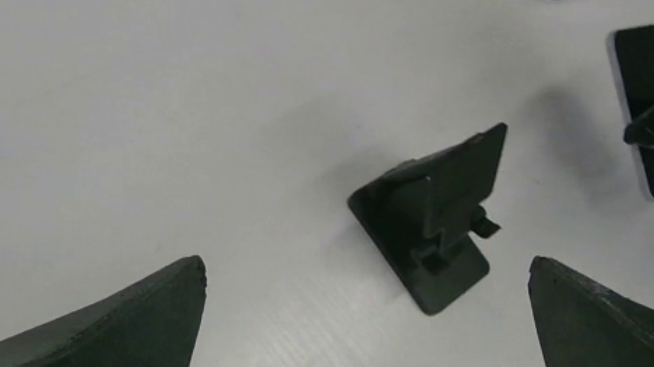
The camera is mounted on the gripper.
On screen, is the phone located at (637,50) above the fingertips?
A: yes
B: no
A: yes
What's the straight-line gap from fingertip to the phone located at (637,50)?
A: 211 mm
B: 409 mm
B: 409 mm
